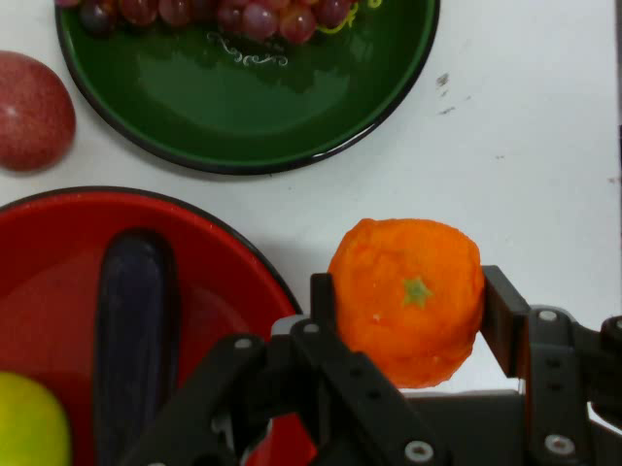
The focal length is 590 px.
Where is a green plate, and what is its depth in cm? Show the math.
Position in the image: (253, 108)
Edge pixels: (81, 91), (412, 85)
Span in the image = sqrt((412 - 81)^2 + (91 - 85)^2) = 331 px
True span ≈ 18.3 cm
Depth = focal length * true span / span in the image = 590 * 18.3 / 331 = 32.6 cm
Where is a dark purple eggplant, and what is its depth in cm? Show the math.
Position in the image: (137, 330)
Edge pixels: (94, 347), (178, 349)
Span in the image = sqrt((178 - 94)^2 + (349 - 347)^2) = 84 px
True span ≈ 4.1 cm
Depth = focal length * true span / span in the image = 590 * 4.1 / 84 = 28.8 cm
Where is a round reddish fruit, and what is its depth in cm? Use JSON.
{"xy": [34, 112], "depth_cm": 30.8}
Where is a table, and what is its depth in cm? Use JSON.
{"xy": [544, 155], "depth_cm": 35.6}
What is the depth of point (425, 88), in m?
0.362
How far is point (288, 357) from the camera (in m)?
0.142
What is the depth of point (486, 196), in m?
0.350
